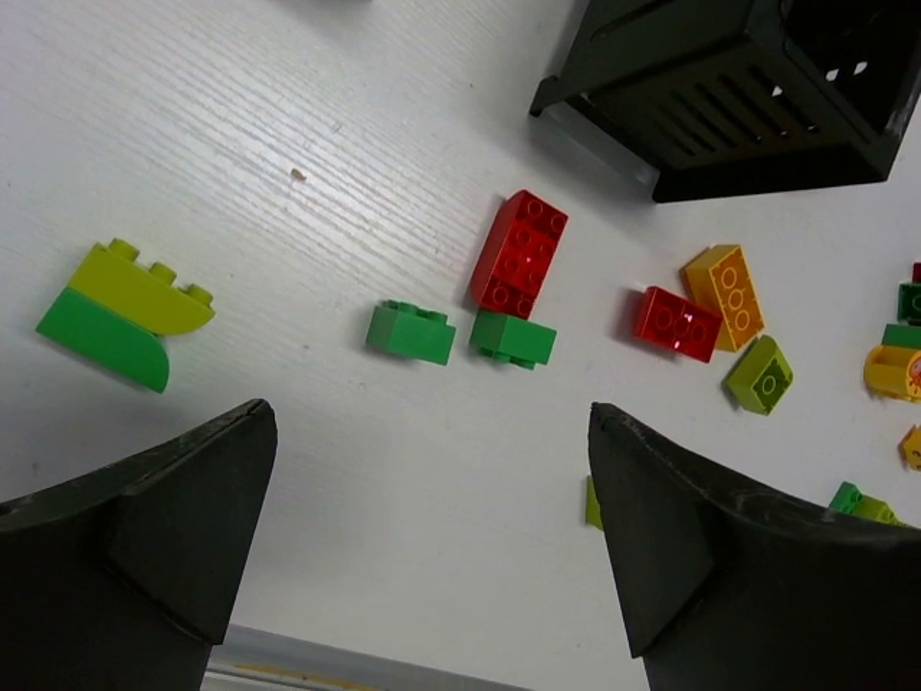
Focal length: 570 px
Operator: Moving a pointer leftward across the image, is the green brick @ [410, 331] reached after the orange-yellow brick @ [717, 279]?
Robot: Yes.
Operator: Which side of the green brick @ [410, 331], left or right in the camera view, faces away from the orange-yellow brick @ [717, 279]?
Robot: Left.
